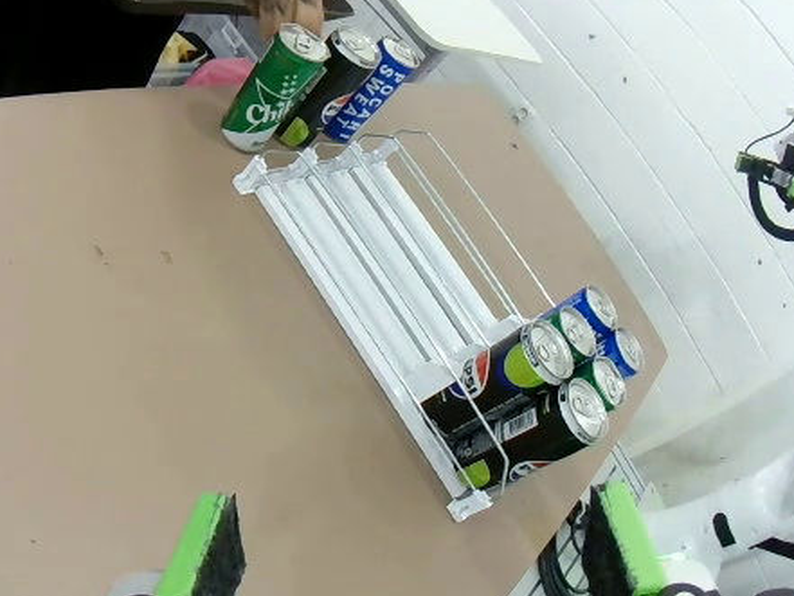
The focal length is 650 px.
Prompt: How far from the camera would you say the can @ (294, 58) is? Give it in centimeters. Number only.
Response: 54.4

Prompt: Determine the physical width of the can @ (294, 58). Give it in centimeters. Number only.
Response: 4.7

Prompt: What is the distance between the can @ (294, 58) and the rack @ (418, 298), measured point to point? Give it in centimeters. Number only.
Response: 27.1

